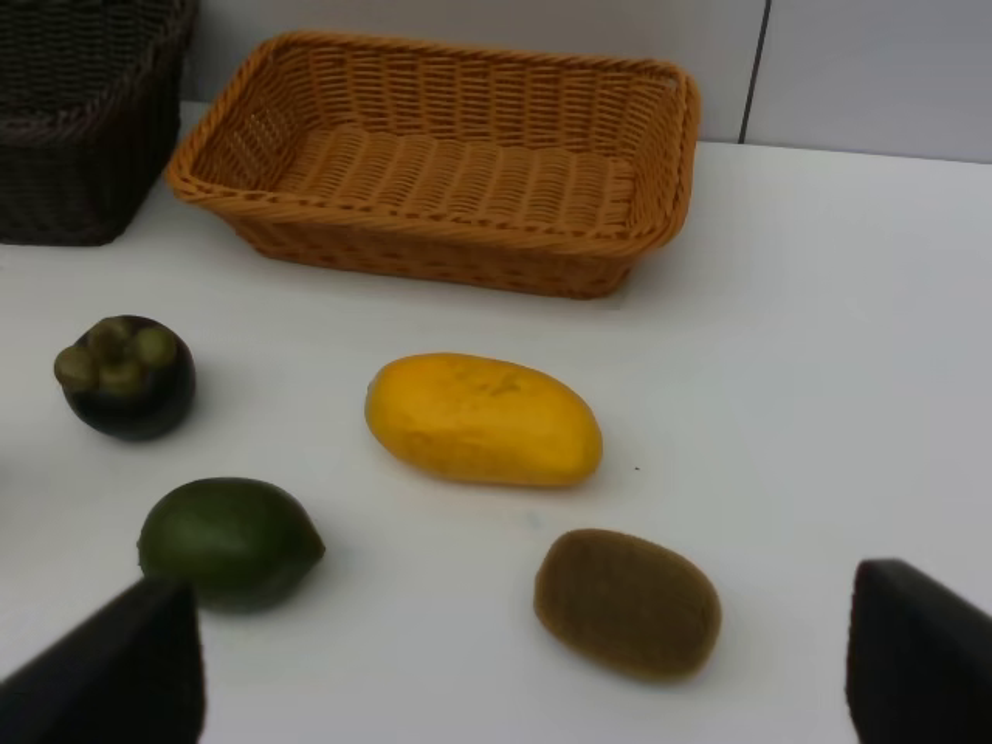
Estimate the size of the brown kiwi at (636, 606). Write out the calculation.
Physical size ≈ 7.5 cm
Edges: (543, 565), (716, 642)
Apparent size = sqrt((716 - 543)^2 + (642 - 565)^2) = 189 px
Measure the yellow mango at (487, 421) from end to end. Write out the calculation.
Physical size ≈ 11.6 cm
Edges: (365, 404), (600, 437)
Apparent size = sqrt((600 - 365)^2 + (437 - 404)^2) = 237 px
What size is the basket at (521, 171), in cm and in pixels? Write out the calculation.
Physical size ≈ 29.3 cm
Edges: (184, 142), (691, 185)
Apparent size = sqrt((691 - 184)^2 + (185 - 142)^2) = 509 px
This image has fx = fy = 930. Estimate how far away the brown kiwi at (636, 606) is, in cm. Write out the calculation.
Distance from the camera = focal length * physical size / apparent size = 930 * 7.5 / 189 = 36.9 cm
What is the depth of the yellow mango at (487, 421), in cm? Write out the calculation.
Distance from the camera = focal length * physical size / apparent size = 930 * 11.6 / 237 = 45.5 cm
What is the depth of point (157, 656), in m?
0.114
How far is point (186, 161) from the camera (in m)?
0.539
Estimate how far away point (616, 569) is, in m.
0.387
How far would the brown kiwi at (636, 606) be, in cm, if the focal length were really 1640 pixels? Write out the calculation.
Distance from the camera = focal length * physical size / apparent size = 1640 * 7.5 / 189 = 65.1 cm
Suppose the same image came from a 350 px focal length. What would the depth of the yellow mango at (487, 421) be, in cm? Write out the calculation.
Distance from the camera = focal length * physical size / apparent size = 350 * 11.6 / 237 = 17.1 cm
